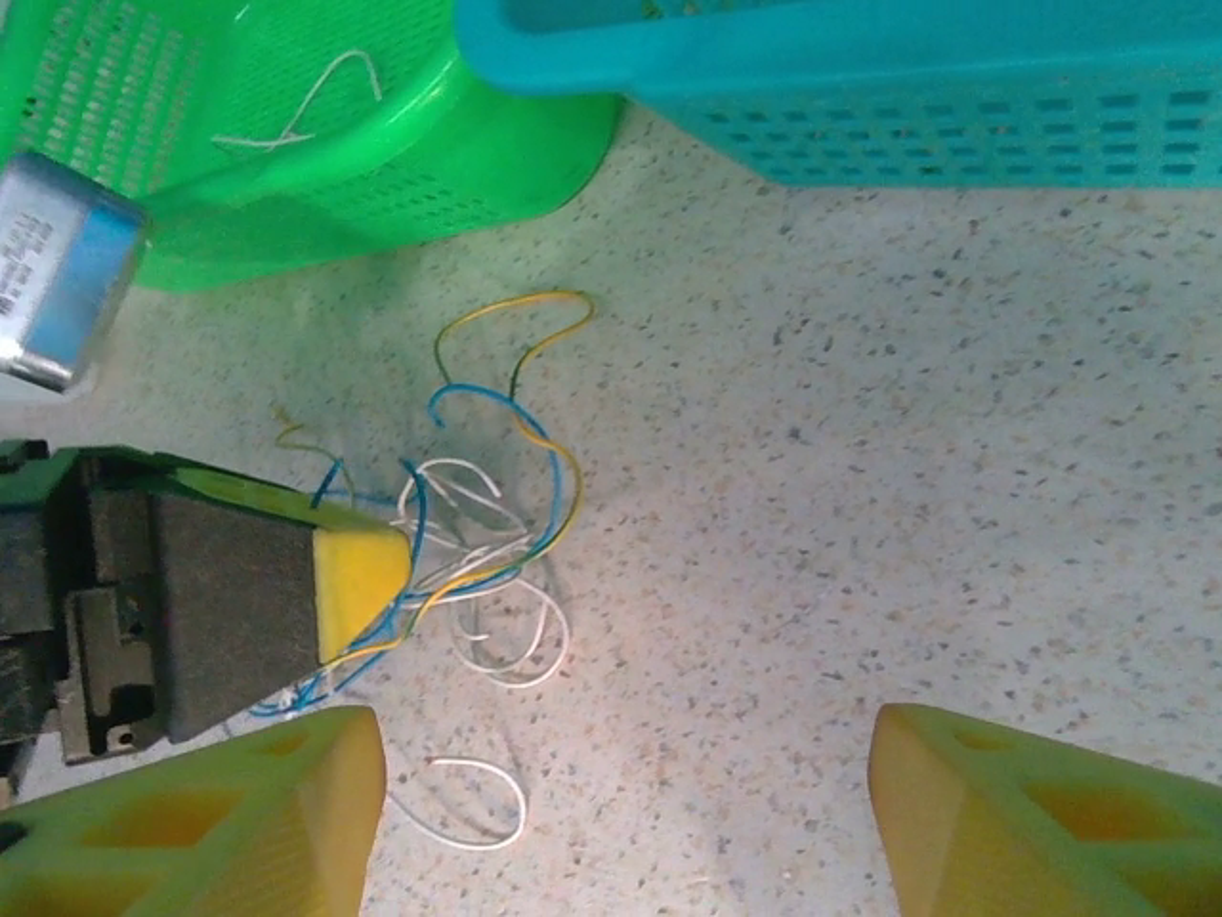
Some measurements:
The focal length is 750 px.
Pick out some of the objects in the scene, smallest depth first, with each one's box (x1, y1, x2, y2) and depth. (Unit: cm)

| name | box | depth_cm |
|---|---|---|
| blue plastic basket | [456, 0, 1222, 187] | 16.5 |
| green plastic basket | [0, 0, 619, 290] | 42.5 |

